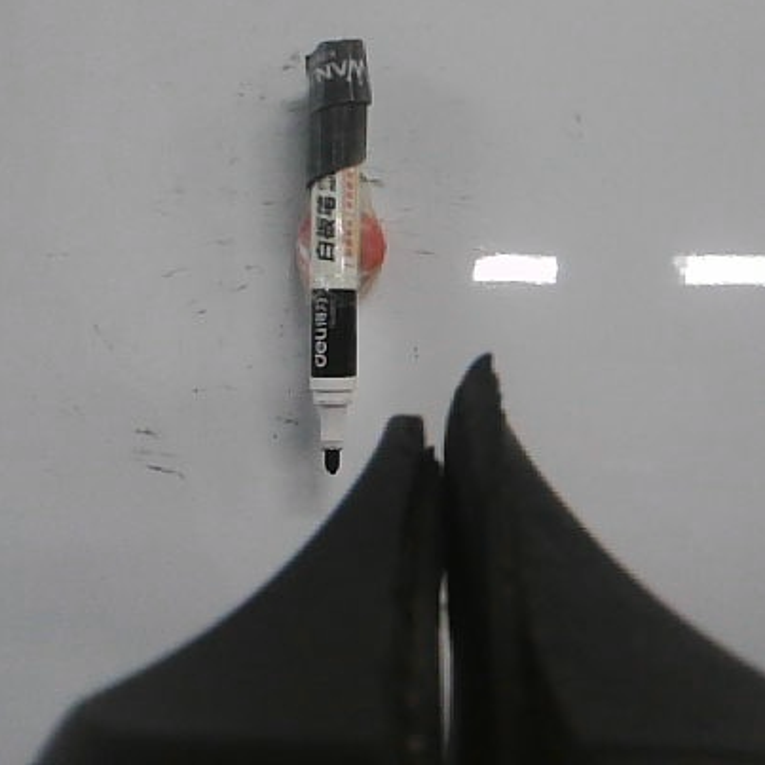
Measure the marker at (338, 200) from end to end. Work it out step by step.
Actual size ≈ 13.2 cm
Edges: (337, 40), (341, 452)
Size in pixels = √((341 - 337)² + (452 - 40)²) = 412 px
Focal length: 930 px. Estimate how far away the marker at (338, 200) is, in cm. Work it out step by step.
Depth = focal length × actual size / size in pixels = 930 × 13.2 / 412 = 29.8 cm
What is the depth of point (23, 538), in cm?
31.8
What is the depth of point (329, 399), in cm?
29.6
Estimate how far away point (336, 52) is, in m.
0.297
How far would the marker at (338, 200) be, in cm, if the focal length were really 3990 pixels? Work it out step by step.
Depth = focal length × actual size / size in pixels = 3990 × 13.2 / 412 = 127.8 cm
